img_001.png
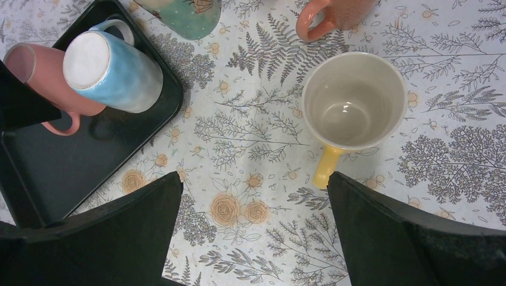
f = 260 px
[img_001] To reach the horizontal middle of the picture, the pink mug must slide right.
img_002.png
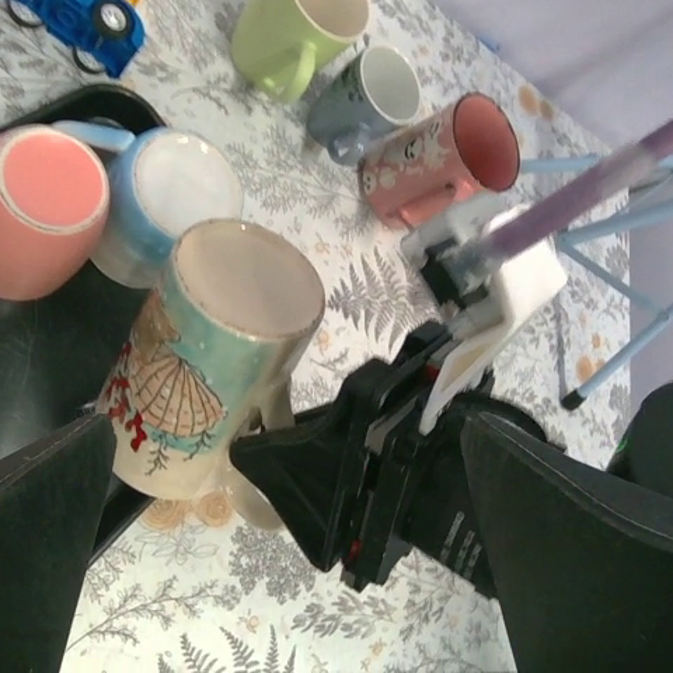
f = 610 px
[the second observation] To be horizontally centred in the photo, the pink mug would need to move left.
